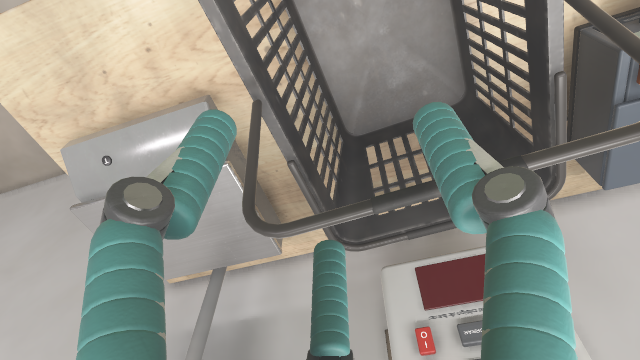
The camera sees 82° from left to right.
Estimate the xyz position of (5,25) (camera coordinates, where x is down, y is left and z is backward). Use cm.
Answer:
(-23.8, 48.4, -56.4)

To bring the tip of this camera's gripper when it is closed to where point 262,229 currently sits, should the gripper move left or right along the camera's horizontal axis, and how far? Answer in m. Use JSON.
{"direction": "left", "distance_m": 0.043}

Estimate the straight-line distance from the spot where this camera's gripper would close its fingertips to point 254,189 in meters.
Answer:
0.176

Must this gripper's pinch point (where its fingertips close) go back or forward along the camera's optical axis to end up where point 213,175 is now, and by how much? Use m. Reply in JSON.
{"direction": "back", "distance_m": 0.029}

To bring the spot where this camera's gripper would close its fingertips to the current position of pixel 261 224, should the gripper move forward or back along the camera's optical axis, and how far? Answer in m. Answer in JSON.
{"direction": "forward", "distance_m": 0.136}

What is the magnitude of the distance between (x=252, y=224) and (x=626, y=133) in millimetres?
237

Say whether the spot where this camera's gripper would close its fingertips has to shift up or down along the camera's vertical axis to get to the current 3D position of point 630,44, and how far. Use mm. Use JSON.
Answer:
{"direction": "up", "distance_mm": 92}

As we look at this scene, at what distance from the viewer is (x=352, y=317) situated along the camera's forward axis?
0.704 meters

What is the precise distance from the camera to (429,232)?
1.587 feet

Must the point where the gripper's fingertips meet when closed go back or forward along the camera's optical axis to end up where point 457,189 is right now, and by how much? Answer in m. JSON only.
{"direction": "back", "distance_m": 0.044}

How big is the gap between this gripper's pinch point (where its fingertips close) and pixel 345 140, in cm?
52.1

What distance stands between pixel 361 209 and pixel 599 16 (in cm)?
22.5

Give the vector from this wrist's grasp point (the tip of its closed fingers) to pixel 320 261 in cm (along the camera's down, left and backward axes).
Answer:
(3.1, 0.2, -2.0)

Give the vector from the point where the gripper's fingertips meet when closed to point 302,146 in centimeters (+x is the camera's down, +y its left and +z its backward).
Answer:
(-4.3, 2.4, -31.9)

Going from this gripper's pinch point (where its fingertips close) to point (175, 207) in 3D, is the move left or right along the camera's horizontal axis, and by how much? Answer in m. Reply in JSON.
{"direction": "left", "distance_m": 0.036}

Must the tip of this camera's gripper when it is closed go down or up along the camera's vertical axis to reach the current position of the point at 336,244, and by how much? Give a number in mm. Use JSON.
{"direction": "down", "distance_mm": 25}

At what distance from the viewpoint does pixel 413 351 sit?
0.508 metres

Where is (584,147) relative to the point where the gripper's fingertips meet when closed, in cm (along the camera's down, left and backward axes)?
(-2.1, -14.9, -7.9)

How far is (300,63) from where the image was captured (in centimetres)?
50.9
